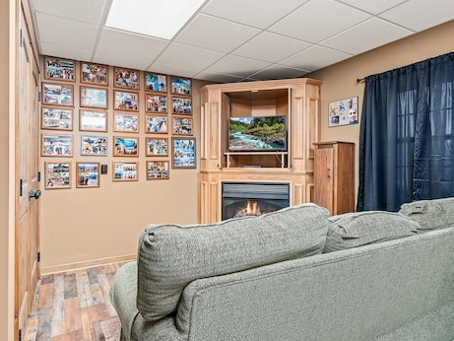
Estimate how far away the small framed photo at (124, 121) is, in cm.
389.8
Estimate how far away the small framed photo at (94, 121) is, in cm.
369.3
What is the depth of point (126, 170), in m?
3.898
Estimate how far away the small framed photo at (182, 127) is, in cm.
432.8
